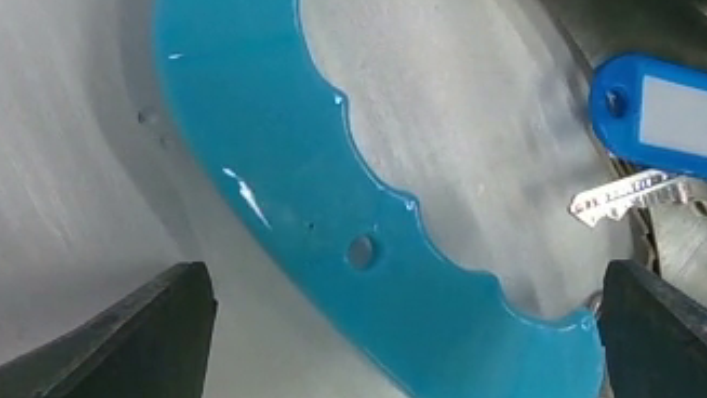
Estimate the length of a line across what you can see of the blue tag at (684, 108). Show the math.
True span: about 2.2 cm
Endpoints: (669, 170), (694, 69)
Apparent span = sqrt((694 - 669)^2 + (170 - 69)^2) = 104 px
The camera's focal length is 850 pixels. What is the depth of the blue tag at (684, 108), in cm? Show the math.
Depth = focal length * true span / apparent span = 850 * 2.2 / 104 = 18.0 cm
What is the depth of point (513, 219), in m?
0.177
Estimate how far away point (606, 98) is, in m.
0.172
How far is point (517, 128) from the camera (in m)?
0.175
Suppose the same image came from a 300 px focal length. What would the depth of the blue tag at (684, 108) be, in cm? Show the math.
Depth = focal length * true span / apparent span = 300 * 2.2 / 104 = 6.3 cm
